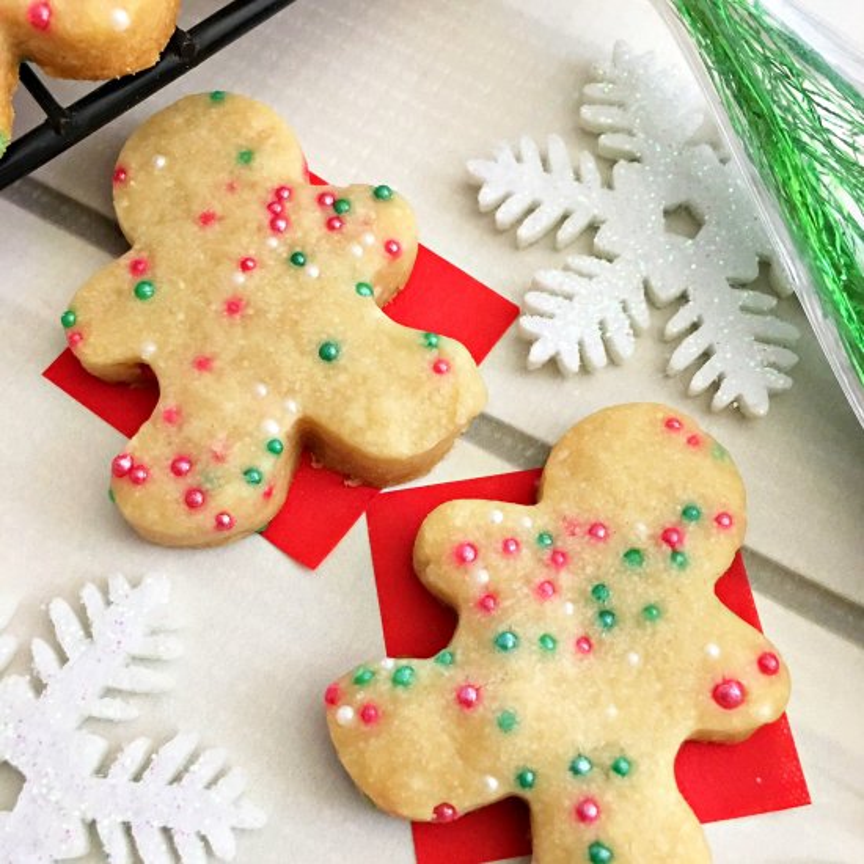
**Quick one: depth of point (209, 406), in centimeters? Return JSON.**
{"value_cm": 26.1}

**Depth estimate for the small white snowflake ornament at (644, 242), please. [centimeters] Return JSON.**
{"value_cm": 28.3}

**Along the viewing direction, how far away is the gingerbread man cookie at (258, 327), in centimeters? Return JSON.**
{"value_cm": 26.5}

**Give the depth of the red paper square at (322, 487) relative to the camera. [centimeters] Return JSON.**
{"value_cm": 27.1}

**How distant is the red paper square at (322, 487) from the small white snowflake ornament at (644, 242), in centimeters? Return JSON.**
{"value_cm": 6.1}

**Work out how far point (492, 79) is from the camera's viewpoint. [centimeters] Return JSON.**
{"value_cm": 29.4}

